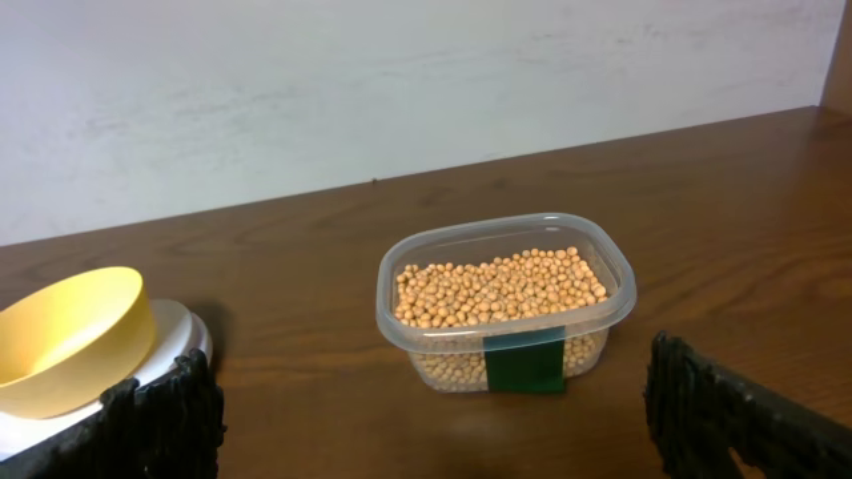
Query: The gripper tips — how far from the tub near (506, 359), in centimeters?
Result: 17.4 centimeters
Query: Is the pointing axis of your fingers within 4.5 centimeters of the beans near (499, 285)?
Result: No
Query: The scale near (181, 334): how far in front of the fingers, along the direction the hand points, in centimeters?
Result: 20.0 centimeters
Query: Looking at this frame, should the TCP go left to align with the bowl near (60, 338)?
Result: Yes
Query: How far is the bowl near (60, 338) beyond where the jaws currently end, along the gripper axis, in centimeters?
Result: 19.7 centimeters
Query: I need to center on the scale near (181, 334). Shift left or right?
Result: Left
Query: How far in the gripper's pointing direction does the beans near (499, 285) lie beyond the fingertips, in centimeters?
Result: 18.6 centimeters
